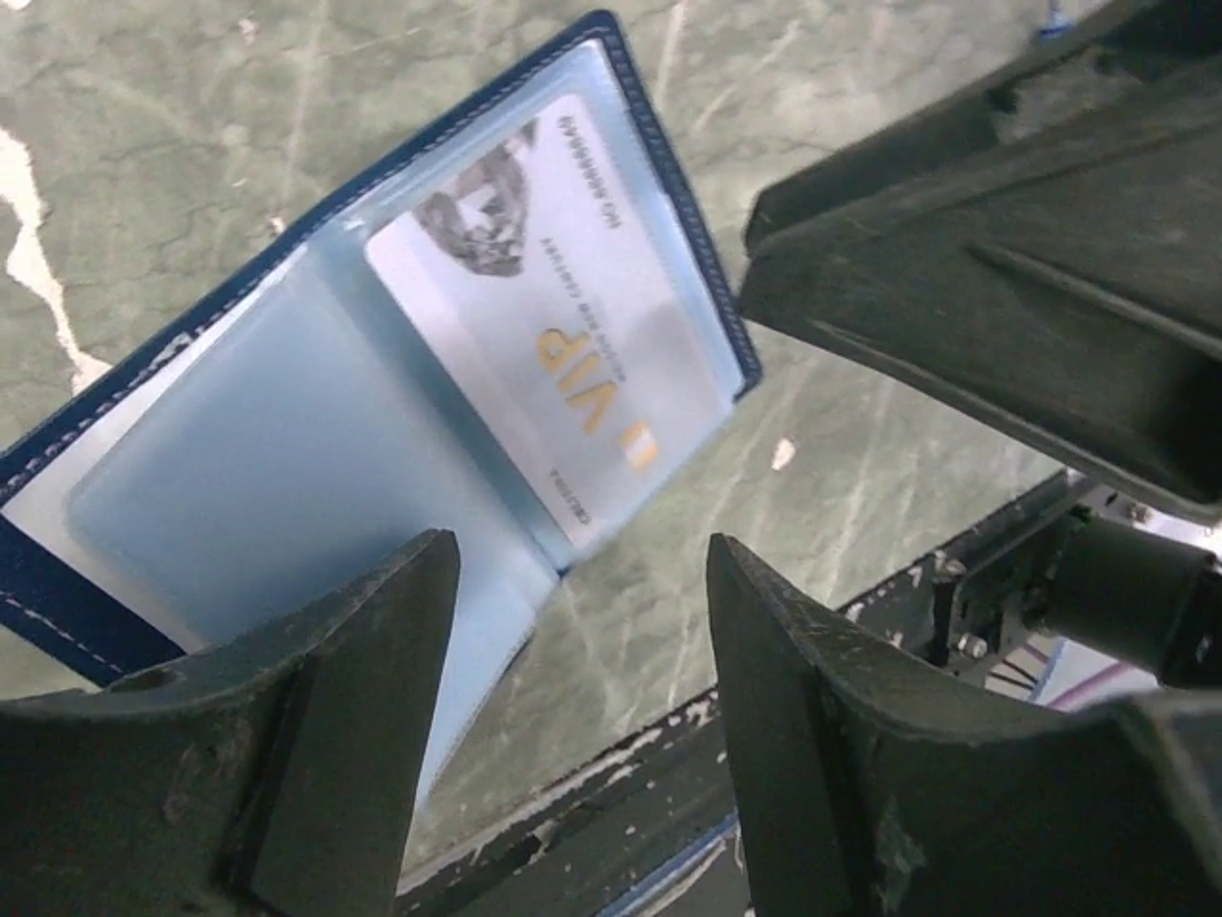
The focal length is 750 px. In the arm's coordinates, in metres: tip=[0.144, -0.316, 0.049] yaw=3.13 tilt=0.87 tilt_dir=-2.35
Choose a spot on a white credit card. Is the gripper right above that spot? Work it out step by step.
White credit card: pixel (527, 272)
Spot straight below the gripper: (539, 519)
Offset right in the image ≈ -0.003 m
Offset up in the image ≈ 0.054 m
Image right, in the arm's axes = (cos(yaw), sin(yaw)) = (cos(3.13), sin(3.13)) = (-1.000, 0.012)
Image up, in the arm's axes = (-sin(yaw), cos(yaw)) = (-0.012, -1.000)
Move = offset right × image right + offset up × image up = -0.003 × (-1.000, 0.012) + 0.054 × (-0.012, -1.000) = (0.002, -0.054) m
Target = tip + move = (0.144, -0.316) + (0.002, -0.054) = (0.146, -0.370) m
Distance to move = √(0.002² + (-0.054)²) = 0.054 m
Lined up (within 0.02 m)? 0.054 ≥ 0.02, so no
